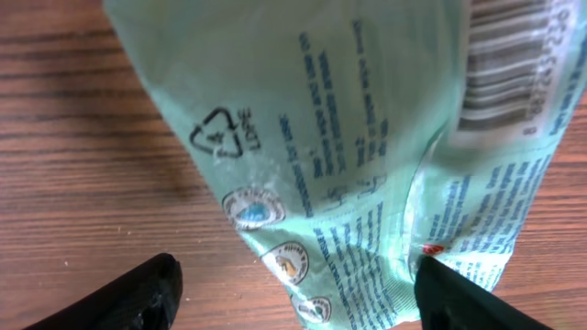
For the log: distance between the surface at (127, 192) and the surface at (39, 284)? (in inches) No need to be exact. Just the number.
4
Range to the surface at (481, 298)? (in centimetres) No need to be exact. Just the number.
7
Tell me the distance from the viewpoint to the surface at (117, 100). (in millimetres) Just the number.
75
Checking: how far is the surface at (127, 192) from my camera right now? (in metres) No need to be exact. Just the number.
0.10
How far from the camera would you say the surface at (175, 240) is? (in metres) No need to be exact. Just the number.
0.12
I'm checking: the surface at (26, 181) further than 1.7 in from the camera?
Yes
